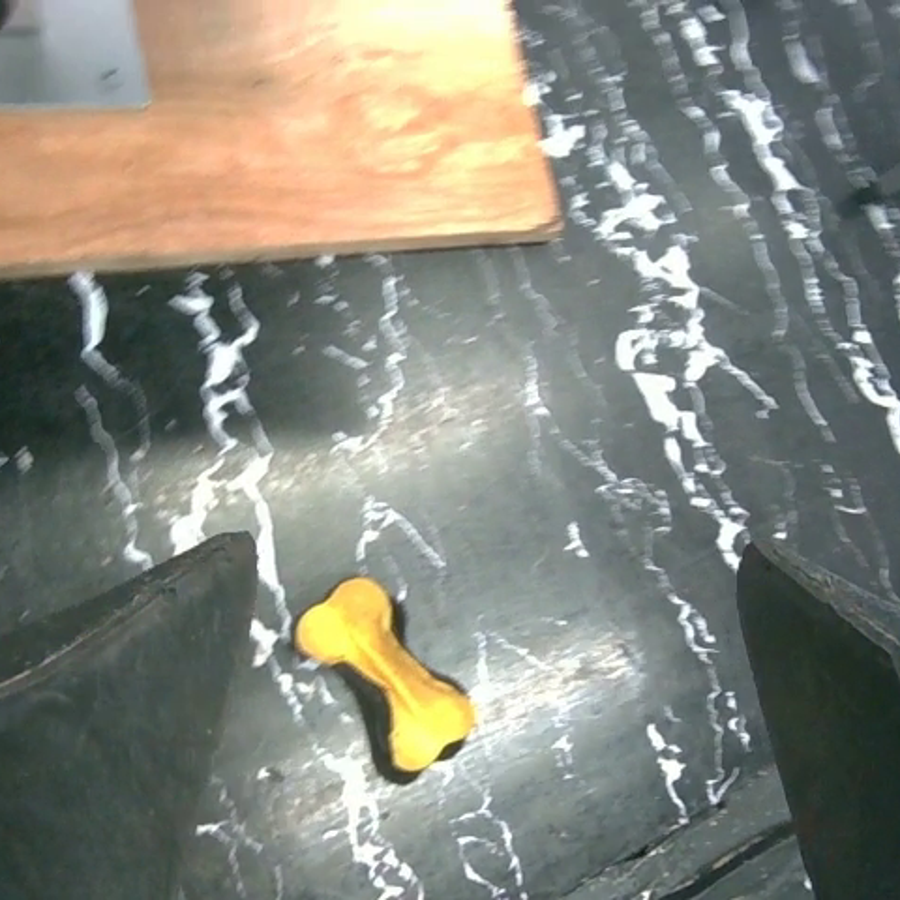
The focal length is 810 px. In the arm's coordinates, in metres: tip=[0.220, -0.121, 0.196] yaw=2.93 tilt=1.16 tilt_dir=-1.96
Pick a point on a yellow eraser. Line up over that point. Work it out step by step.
Yellow eraser: pixel (345, 636)
Where the gripper would land: (327, 606)
Gap right in the image ≈ 0.007 m
Gap up in the image ≈ -0.011 m
Image right, in the arm's axes = (cos(yaw), sin(yaw)) = (cos(2.93), sin(2.93)) = (-0.978, 0.210)
Image up, in the arm's axes = (-sin(yaw), cos(yaw)) = (-0.210, -0.978)
Move = gap right × image right + gap up × image up = 0.007 × (-0.978, 0.210) + (-0.011) × (-0.210, -0.978) = (-0.005, 0.012) m
New position = tip + move = (0.220, -0.121) + (-0.005, 0.012) = (0.215, -0.109) m
Distance to move = √((-0.005)² + 0.012²) = 0.013 m
Lined up already (within 0.02 m)? 0.013 < 0.02, so yes
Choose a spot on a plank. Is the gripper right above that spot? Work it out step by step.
Plank: pixel (334, 132)
Where the gripper would land: (327, 606)
Gap right in the image ≈ -0.008 m
Gap up in the image ≈ 0.197 m
Image right, in the arm's axes = (cos(yaw), sin(yaw)) = (cos(2.93), sin(2.93)) = (-0.978, 0.210)
Image up, in the arm's axes = (-sin(yaw), cos(yaw)) = (-0.210, -0.978)
Move = gap right × image right + gap up × image up = -0.008 × (-0.978, 0.210) + 0.197 × (-0.210, -0.978) = (-0.034, -0.194) m
New position = tip + move = (0.220, -0.121) + (-0.034, -0.194) = (0.186, -0.315) m
Distance to move = √((-0.034)² + (-0.194)²) = 0.197 m
Lined up (within 0.02 m)? 0.197 ≥ 0.02, so no
